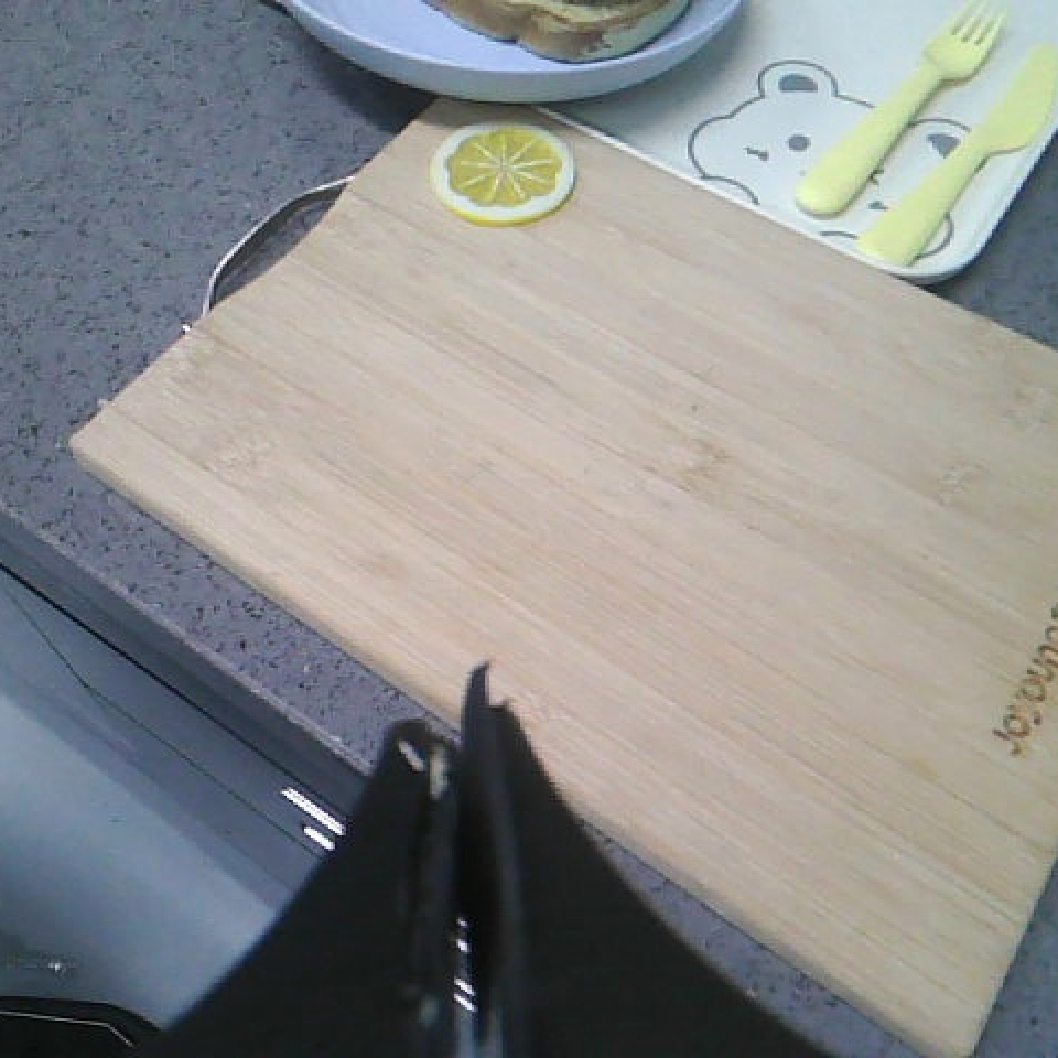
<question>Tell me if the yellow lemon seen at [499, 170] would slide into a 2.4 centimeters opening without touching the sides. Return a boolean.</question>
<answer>false</answer>
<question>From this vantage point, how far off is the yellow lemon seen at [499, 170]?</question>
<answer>Approximately 442 millimeters.</answer>
